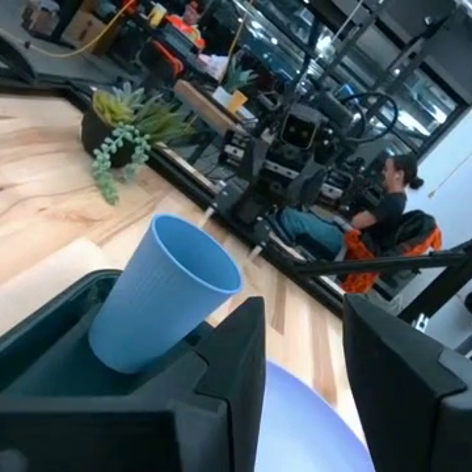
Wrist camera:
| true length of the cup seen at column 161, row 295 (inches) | 5 |
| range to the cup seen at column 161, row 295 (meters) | 0.28 |
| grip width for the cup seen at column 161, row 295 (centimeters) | 6 |
